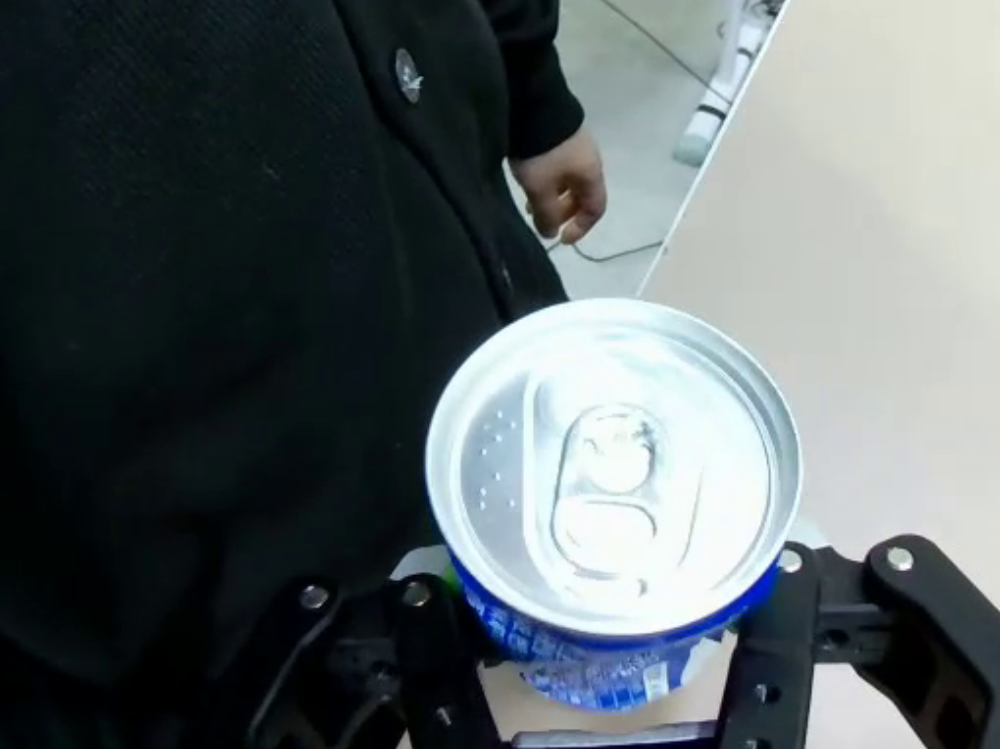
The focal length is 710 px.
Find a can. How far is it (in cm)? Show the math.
Position in the image: (612, 467)
Edge pixels: (480, 617), (745, 352)
Apparent size = √((745 - 480)² + (617 - 352)²) = 375 px
Real size ≈ 5.6 cm
Distance = focal length × real size / apparent size = 710 × 5.6 / 375 = 10.6 cm
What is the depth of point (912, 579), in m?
0.10
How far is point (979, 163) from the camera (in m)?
0.28
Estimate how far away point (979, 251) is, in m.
0.26
